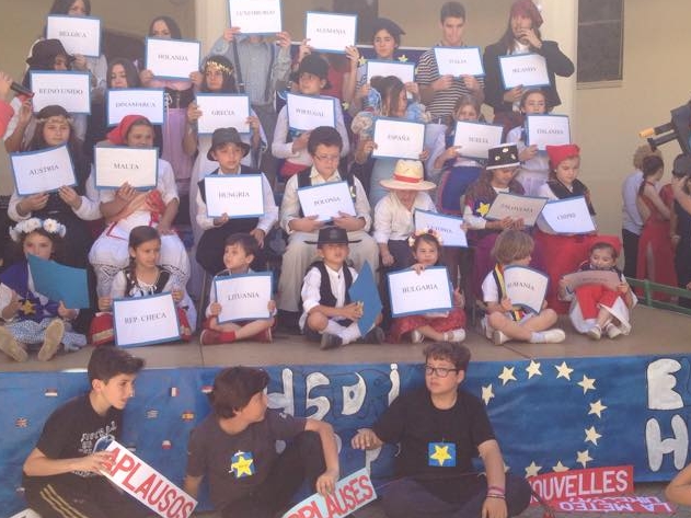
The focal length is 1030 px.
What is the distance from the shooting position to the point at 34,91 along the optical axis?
20.1 feet

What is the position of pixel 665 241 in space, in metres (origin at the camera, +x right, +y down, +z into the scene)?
(2.55, -0.14, 8.12)

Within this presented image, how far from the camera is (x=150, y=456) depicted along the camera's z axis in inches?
183

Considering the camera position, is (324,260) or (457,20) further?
(457,20)

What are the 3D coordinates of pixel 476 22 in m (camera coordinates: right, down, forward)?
(1.43, -2.57, 11.10)

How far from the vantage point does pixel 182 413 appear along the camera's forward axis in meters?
4.65

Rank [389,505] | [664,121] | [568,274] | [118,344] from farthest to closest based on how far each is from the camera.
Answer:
[664,121] > [568,274] > [118,344] > [389,505]

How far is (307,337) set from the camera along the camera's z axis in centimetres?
558

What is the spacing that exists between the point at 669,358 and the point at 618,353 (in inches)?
9.8

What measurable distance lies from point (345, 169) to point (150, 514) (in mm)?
2819

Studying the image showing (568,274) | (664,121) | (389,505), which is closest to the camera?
(389,505)

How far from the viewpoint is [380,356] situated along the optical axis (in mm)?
5060

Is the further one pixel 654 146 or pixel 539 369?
pixel 654 146

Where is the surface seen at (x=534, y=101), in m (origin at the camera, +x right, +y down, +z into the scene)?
(1.23, -1.03, 6.65)

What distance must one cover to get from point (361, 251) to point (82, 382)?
193 centimetres

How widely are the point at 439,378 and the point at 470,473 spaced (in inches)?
17.8

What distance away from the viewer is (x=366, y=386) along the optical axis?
482 cm

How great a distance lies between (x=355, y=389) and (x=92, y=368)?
1.20m

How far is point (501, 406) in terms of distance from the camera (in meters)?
4.90

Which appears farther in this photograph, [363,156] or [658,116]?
[658,116]

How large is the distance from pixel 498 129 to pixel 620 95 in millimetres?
4246

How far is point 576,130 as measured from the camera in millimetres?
10330

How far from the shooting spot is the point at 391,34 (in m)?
7.10
